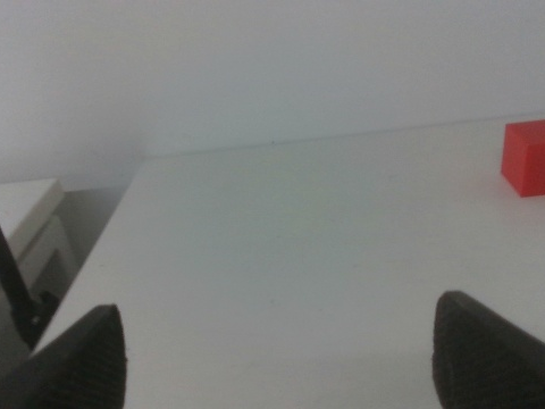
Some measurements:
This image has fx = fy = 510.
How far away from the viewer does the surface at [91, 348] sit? 99 mm
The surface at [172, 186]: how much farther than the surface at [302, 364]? 263 mm
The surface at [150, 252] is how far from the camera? 483 mm
